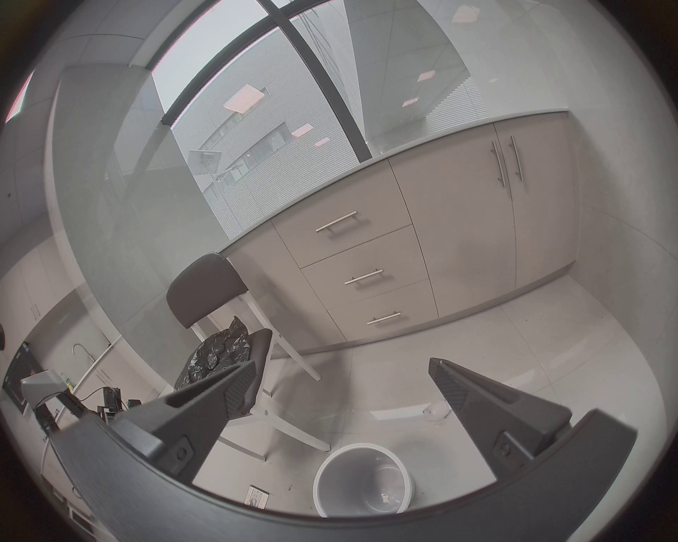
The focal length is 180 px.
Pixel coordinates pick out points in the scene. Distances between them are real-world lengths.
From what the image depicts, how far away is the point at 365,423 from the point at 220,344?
2.125 ft

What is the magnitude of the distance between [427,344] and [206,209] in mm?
1731

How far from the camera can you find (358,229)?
600 mm

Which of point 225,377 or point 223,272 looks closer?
point 225,377

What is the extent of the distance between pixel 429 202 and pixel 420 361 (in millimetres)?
649

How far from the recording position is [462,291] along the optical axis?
652mm

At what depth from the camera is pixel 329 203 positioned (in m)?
0.571

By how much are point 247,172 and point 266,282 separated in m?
0.790

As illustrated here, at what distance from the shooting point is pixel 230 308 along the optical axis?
913mm

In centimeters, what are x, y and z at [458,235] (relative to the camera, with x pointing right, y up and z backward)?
(40.4, 12.3, -55.0)

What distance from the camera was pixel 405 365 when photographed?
29.27 inches

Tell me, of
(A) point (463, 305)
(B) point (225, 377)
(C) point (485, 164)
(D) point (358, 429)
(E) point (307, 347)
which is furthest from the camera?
(E) point (307, 347)

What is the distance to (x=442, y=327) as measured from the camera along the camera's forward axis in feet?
2.648

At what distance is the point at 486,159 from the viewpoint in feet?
1.356

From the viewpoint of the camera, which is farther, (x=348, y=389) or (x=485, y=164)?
(x=348, y=389)

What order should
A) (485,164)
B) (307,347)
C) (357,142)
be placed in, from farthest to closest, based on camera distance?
(307,347), (357,142), (485,164)

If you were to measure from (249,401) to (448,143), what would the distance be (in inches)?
35.56

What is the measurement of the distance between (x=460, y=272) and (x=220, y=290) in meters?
0.907

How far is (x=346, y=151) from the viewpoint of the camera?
2.794ft

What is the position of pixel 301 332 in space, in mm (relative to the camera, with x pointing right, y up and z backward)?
(-195, -316, -910)

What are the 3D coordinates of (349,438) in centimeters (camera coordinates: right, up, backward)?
(3.9, -64.7, -55.8)

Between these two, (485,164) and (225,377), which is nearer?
(225,377)

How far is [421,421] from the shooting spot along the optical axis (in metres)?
0.503
